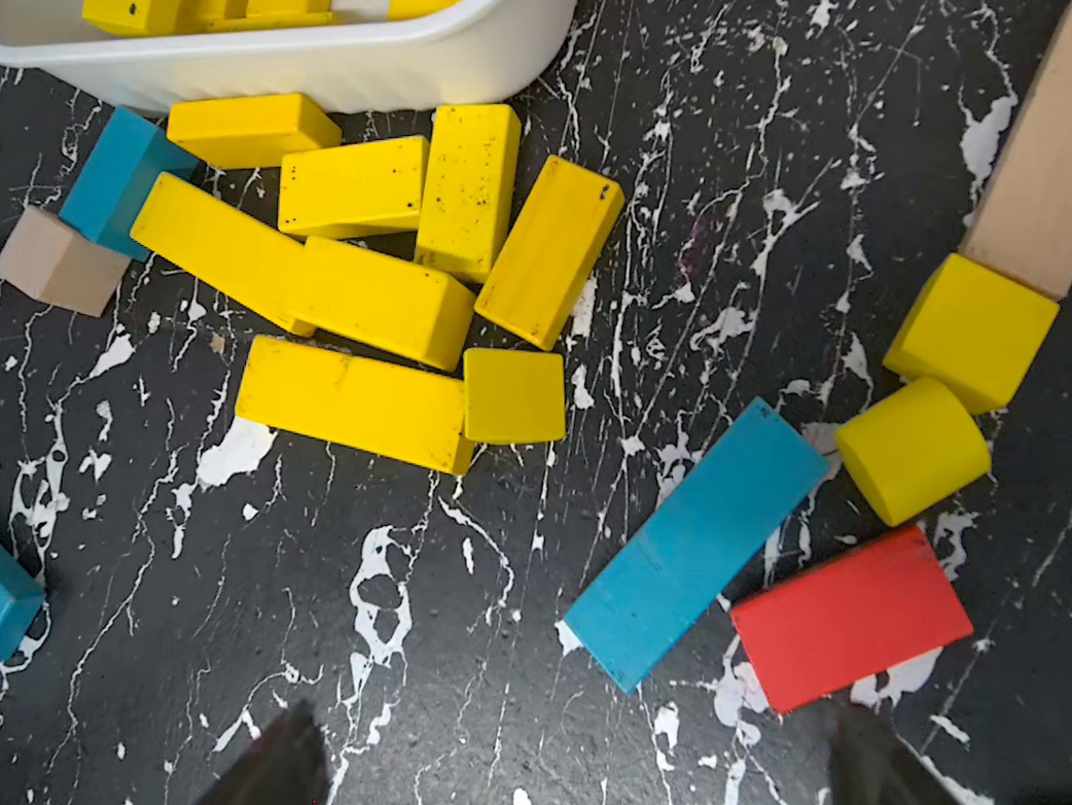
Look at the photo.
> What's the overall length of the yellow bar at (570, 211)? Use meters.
0.058 metres
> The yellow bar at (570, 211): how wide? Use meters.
0.032 metres
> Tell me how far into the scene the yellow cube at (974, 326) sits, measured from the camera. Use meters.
0.190 metres
